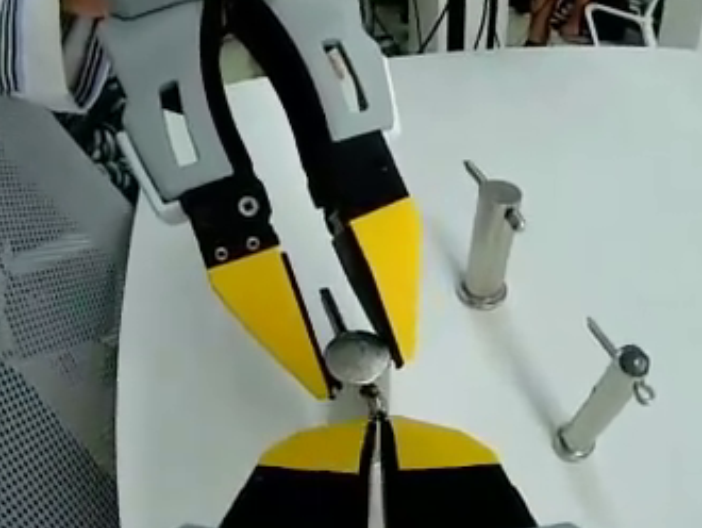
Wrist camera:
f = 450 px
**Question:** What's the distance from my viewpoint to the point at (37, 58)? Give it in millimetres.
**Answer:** 133

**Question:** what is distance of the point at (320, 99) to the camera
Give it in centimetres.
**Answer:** 12.4

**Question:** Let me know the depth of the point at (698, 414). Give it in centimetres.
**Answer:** 15.7

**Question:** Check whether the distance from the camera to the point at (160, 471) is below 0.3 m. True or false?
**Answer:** true

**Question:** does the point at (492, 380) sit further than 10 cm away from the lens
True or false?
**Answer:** true

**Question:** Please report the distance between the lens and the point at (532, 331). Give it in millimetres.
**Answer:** 206

